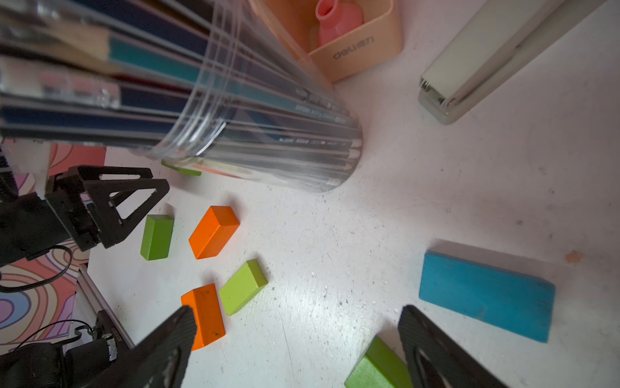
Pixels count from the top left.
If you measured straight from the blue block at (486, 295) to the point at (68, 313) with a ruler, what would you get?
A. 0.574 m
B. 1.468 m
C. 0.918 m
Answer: C
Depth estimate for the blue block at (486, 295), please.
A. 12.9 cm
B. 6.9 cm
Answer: A
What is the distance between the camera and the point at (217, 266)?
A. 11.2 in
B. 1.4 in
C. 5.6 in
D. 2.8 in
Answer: A
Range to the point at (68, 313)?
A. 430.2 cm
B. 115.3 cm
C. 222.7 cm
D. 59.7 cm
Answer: D
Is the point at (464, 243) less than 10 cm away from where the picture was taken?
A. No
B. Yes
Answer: A
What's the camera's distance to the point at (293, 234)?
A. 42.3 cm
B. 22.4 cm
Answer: B
